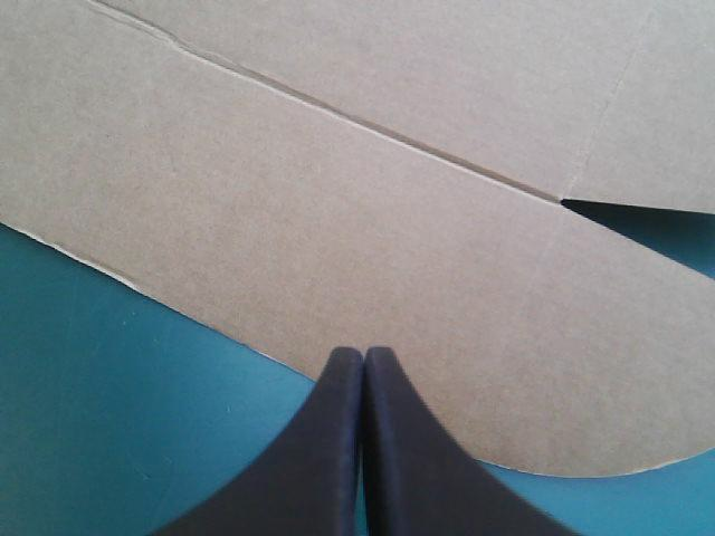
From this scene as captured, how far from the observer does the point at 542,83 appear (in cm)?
24.0

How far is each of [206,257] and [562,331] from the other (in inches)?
5.58

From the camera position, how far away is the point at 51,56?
25.0cm

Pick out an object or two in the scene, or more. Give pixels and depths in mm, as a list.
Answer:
- box (336, 202): 227 mm

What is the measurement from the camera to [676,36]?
245 mm

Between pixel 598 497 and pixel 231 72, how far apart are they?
0.222 meters

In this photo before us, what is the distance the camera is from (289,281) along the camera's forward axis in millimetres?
219

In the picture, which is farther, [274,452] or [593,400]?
[593,400]

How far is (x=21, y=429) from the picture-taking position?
8.16 inches

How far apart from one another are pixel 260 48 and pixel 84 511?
197mm

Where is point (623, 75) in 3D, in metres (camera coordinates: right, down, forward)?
(0.115, -0.072, 0.240)

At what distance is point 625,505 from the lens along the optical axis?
19.4cm

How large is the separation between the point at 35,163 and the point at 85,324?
0.243 feet

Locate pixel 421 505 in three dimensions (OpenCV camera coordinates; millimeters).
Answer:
(8, 31, 65)

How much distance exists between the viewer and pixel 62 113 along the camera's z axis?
24.2cm

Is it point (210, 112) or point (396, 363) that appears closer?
point (396, 363)

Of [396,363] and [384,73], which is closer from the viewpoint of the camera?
[396,363]

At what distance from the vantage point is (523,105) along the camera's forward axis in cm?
23.7
